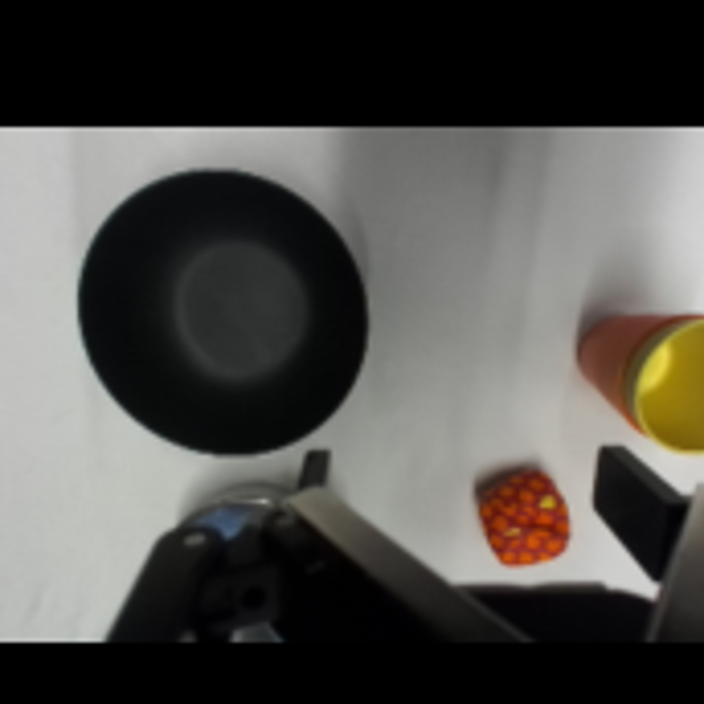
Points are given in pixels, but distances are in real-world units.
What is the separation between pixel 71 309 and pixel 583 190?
1.231 feet

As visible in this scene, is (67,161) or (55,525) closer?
(67,161)

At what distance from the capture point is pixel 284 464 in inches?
15.22

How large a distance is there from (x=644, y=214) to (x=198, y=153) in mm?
315

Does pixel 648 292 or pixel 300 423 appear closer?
pixel 300 423

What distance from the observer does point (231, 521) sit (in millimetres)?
347

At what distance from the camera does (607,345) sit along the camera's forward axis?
1.037 feet

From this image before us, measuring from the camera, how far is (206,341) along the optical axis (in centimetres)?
36.8

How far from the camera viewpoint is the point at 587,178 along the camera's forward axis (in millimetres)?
353

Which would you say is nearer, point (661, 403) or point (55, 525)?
point (661, 403)

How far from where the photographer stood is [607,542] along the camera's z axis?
0.398 metres

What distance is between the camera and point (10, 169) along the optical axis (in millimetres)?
353

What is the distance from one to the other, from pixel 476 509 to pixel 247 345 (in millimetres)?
224

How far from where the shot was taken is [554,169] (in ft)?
1.154

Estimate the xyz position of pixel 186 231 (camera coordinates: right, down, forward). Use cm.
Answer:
(-11.1, -8.1, 34.4)

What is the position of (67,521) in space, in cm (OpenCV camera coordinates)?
(-22.9, 13.7, 39.5)

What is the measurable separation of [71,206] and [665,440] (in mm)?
416
